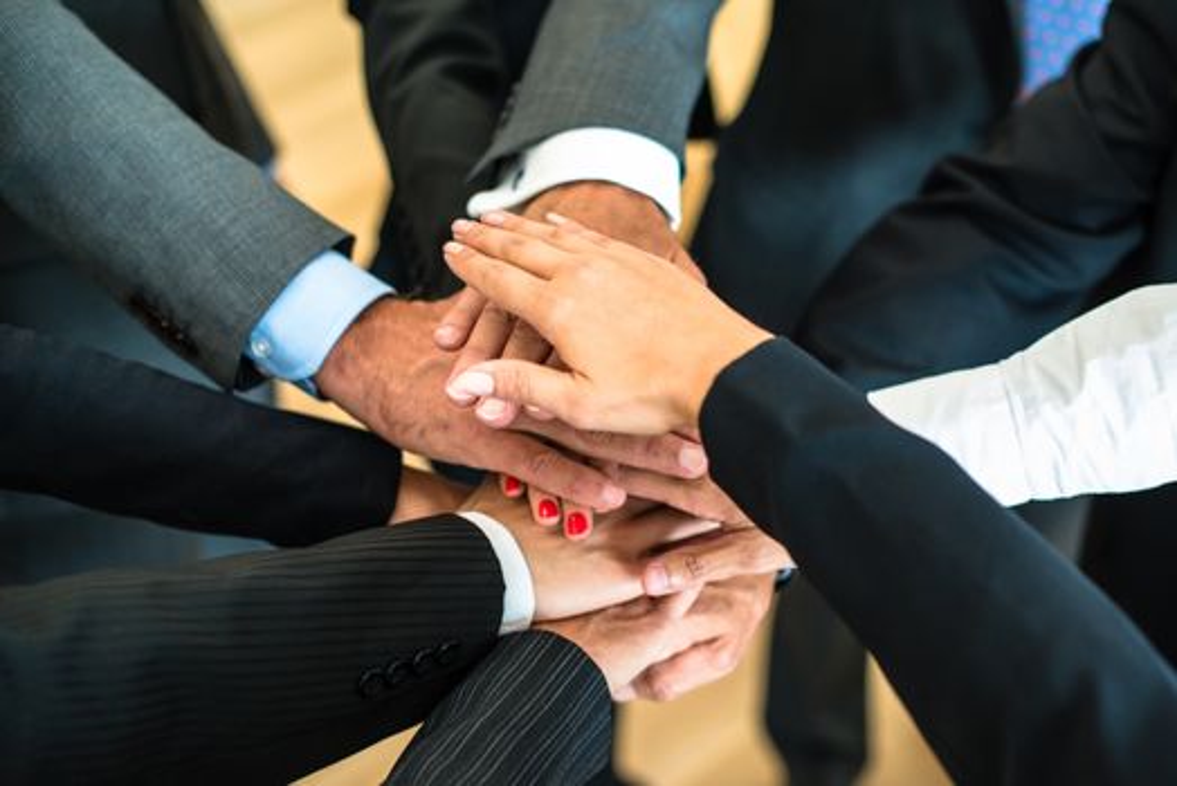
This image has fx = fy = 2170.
How far does the light blue shirt cuff near 311,317 lie from the point of view of this shot? I need it in inches. Reply in plain English.
37.2 inches, roughly.
